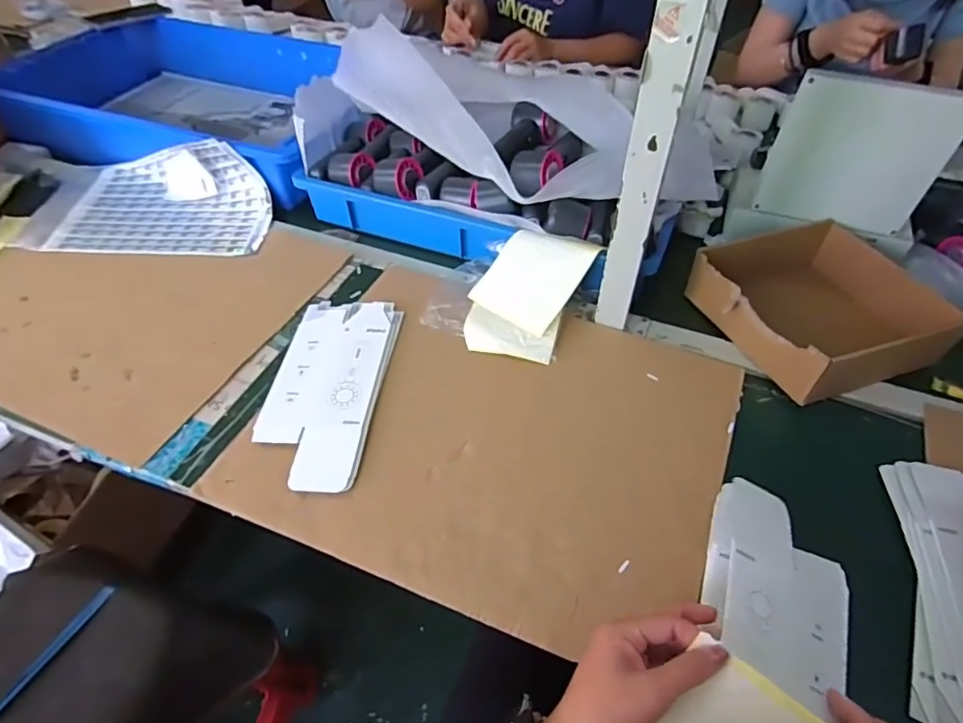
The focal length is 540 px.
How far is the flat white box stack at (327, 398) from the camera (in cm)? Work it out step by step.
Endpoints: (348, 304), (293, 491)
Physical size: about 23.0 cm
Apparent size = sqrt((348 - 293)^2 + (491 - 304)^2) = 195 px
Depth = focal length * physical size / apparent size = 540 * 23.0 / 195 = 63.7 cm
